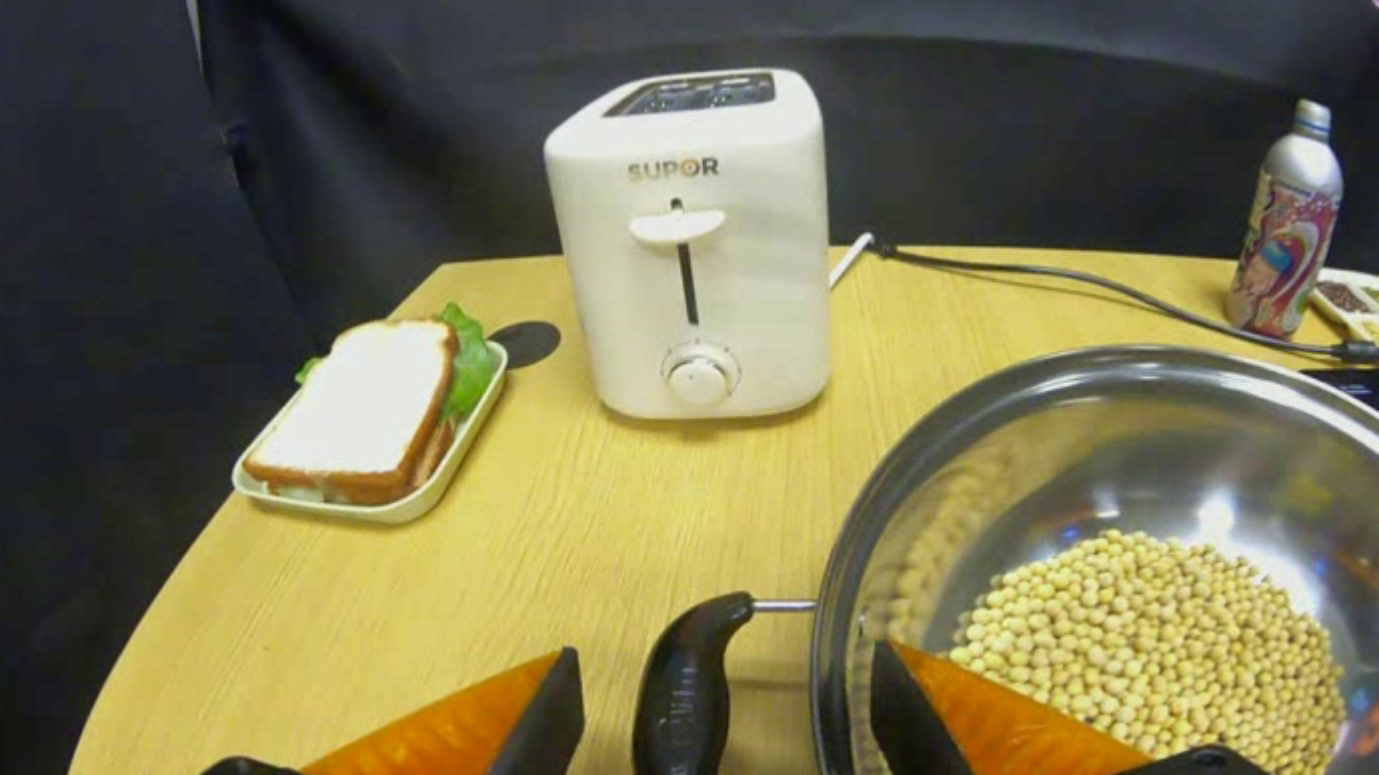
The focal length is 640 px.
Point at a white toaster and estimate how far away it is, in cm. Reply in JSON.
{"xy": [683, 163], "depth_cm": 21.9}
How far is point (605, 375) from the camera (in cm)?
28.5
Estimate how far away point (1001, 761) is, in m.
0.09
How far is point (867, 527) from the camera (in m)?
0.17
